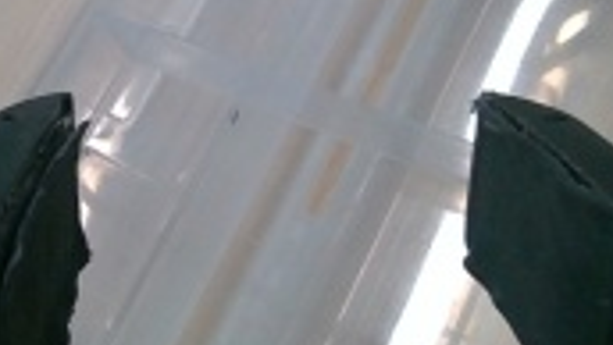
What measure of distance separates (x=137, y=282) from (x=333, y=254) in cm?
8.5

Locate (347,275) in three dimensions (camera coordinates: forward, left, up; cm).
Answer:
(31.7, -1.5, -4.0)

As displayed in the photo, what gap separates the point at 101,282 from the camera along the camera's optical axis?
33.5 centimetres

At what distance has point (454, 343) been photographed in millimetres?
301

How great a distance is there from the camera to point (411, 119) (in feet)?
1.101

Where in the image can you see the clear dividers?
(368,122)

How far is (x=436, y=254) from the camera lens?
1.028 ft

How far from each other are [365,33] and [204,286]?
0.438 feet

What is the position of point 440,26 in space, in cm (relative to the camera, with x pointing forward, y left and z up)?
(34.8, -5.8, 6.5)

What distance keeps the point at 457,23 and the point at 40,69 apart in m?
0.207

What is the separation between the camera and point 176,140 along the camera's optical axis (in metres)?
0.353

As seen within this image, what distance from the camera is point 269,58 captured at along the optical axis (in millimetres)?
359

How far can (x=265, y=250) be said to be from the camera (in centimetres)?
32.6

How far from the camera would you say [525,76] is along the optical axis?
332 mm
